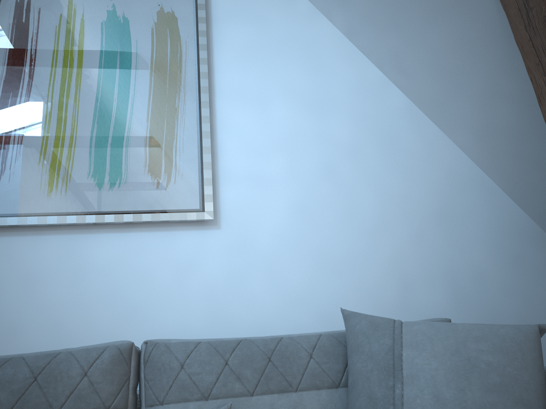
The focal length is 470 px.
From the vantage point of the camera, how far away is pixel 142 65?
6.91 ft

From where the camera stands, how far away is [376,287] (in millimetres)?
2056

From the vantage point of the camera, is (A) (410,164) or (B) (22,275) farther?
(A) (410,164)

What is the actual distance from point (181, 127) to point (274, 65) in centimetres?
56

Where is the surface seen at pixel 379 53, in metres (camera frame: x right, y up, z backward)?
(0.51, 0.73, -2.27)

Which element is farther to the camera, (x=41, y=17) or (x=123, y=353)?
(x=41, y=17)

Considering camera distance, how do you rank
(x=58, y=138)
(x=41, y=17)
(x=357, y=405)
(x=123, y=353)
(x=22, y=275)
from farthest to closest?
(x=41, y=17)
(x=58, y=138)
(x=22, y=275)
(x=123, y=353)
(x=357, y=405)

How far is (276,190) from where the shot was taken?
2.10 meters

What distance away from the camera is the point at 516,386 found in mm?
1042

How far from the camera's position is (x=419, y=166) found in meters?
2.25

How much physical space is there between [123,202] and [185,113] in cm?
47

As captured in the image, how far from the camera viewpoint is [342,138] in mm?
2219

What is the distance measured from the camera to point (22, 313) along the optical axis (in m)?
1.79

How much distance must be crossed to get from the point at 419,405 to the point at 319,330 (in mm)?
935

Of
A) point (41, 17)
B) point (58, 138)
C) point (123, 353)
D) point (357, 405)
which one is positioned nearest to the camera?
point (357, 405)

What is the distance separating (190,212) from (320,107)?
80 cm

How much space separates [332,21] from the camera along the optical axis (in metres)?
2.36

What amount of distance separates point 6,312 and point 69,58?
3.57 ft

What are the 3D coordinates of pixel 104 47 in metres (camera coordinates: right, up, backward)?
(-0.75, 0.70, -2.10)

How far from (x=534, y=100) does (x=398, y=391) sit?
1.33 metres

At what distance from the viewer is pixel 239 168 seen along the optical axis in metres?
2.09

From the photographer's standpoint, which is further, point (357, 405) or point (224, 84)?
point (224, 84)

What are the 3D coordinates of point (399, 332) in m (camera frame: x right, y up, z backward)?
(0.32, -0.32, -1.19)
